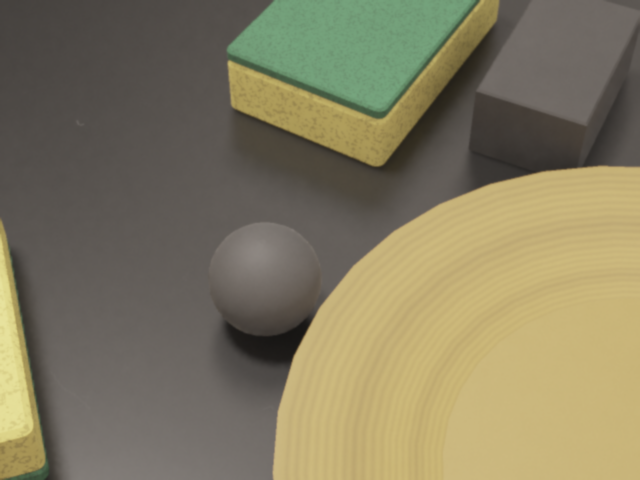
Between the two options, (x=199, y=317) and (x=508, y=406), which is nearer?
(x=508, y=406)

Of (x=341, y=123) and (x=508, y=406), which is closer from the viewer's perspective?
(x=508, y=406)

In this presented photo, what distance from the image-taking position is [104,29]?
20.80 inches

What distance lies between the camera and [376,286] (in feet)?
1.341

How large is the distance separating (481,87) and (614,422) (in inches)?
5.59

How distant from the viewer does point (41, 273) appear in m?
0.433

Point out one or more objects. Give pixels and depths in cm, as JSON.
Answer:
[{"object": "ball", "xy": [264, 279], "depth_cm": 38.5}]

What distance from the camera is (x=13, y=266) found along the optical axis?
1.429 ft

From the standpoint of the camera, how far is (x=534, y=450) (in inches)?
14.87

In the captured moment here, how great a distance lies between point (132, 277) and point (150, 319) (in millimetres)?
22

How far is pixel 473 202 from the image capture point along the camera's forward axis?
43.3 centimetres

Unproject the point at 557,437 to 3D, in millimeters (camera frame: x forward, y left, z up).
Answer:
(381, -79, -65)

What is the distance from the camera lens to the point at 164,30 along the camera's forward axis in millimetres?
528

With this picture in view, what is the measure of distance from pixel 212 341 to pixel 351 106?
0.357 ft

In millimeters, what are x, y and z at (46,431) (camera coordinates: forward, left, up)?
(388, 92, -64)

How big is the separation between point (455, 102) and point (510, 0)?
77 millimetres

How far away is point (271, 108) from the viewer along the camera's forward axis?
18.78 inches

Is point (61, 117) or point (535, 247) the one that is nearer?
point (535, 247)
